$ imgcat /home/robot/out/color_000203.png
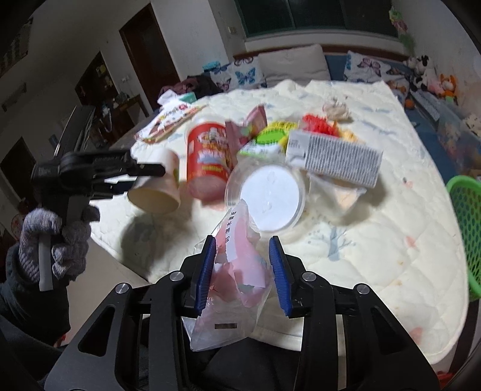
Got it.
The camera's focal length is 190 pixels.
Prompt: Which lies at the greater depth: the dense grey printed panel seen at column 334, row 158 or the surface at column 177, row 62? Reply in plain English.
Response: The surface at column 177, row 62, it's more distant.

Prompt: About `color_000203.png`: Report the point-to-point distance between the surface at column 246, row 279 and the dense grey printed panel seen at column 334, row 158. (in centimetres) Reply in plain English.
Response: 14.8 centimeters or so.

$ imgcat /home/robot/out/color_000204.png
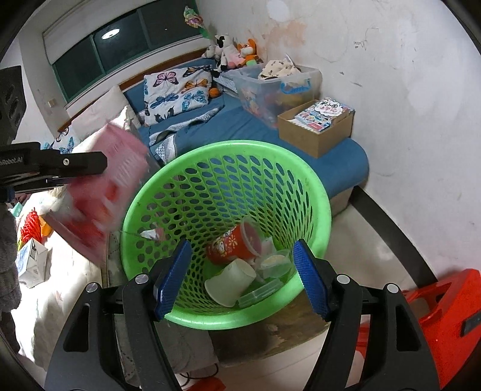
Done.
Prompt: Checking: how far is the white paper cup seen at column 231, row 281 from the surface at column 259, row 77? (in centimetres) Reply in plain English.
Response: About 81.5 centimeters apart.

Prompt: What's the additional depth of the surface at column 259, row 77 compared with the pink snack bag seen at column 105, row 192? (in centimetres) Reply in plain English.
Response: About 59.7 centimeters.

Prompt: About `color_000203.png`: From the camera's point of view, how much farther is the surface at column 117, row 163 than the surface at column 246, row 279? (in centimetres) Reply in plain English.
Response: By about 5.3 centimeters.

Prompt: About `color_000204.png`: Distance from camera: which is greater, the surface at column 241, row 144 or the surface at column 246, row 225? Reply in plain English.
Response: the surface at column 246, row 225

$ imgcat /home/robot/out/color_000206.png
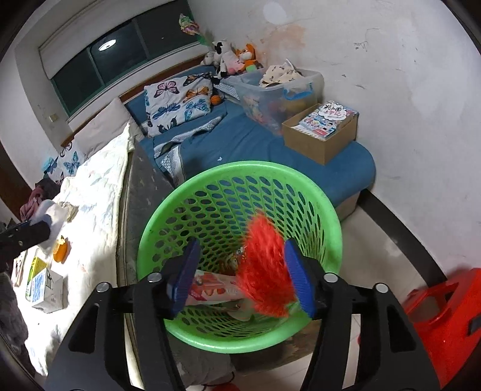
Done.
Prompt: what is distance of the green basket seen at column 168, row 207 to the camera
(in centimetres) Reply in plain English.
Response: Estimated at 28.7 centimeters.

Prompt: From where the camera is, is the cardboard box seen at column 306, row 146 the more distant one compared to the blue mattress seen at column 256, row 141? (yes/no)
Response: no

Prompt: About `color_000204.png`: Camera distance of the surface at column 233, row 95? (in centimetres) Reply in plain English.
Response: 125.0 centimeters, roughly.

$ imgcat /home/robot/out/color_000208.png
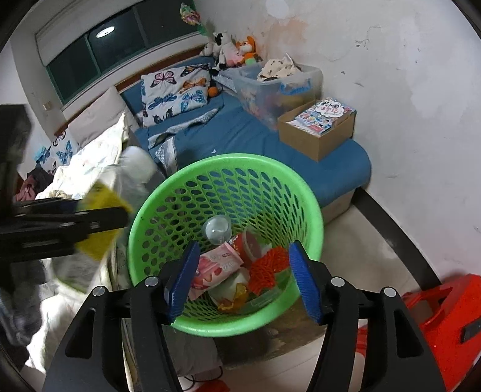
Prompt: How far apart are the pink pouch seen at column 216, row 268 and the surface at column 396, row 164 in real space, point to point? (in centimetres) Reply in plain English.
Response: ~69.7 centimeters

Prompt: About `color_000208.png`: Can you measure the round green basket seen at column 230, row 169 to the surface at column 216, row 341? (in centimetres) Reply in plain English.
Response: Estimated: 36.6 centimeters.

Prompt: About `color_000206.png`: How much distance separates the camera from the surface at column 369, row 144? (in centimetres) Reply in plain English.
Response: Its depth is about 61.8 centimeters.

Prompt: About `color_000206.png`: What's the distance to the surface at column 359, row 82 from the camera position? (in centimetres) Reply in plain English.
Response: Maybe 49.6 centimeters.

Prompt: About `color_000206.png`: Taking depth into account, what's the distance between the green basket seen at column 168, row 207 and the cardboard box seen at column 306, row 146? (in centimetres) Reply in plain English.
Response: roughly 54.2 centimeters

